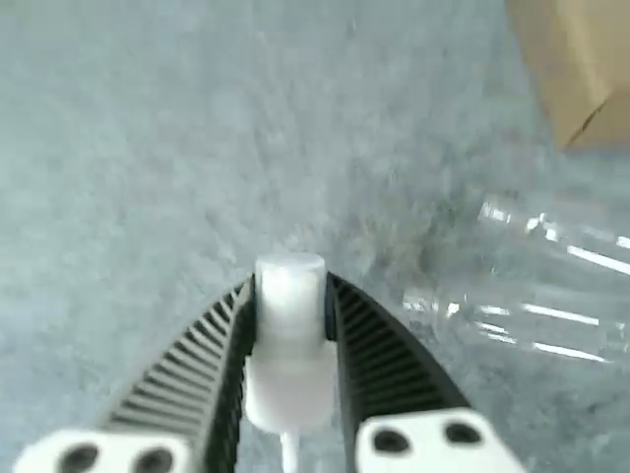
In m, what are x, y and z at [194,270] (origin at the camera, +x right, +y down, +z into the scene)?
(-0.070, 0.018, 0.263)

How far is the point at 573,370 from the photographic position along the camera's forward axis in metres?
0.22

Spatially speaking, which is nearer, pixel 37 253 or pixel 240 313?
pixel 240 313

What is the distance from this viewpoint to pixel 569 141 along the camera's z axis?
0.762ft

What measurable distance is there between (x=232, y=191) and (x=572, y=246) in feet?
0.62

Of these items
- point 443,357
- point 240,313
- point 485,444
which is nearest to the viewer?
point 485,444

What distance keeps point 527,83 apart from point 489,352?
0.498 feet

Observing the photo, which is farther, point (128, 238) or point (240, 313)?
point (128, 238)

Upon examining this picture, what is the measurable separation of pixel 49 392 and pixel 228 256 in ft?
0.43

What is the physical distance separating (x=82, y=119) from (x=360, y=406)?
0.30 m

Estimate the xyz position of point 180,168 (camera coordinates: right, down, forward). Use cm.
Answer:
(-8.4, -4.5, 28.2)

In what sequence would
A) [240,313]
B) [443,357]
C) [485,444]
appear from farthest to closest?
[443,357], [240,313], [485,444]

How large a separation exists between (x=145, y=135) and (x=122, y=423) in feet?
0.81

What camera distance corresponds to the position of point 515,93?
25.3cm

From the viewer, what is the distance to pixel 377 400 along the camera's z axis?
88mm

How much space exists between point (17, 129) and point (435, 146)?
286 mm

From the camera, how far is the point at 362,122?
0.874ft

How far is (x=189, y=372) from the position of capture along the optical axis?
94 millimetres

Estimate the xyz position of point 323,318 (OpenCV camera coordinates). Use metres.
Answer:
(0.003, 0.022, 0.127)

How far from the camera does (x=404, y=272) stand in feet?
0.79

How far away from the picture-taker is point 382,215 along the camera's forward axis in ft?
0.82

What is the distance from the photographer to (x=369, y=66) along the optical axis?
273mm

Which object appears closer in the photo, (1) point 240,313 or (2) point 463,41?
(1) point 240,313
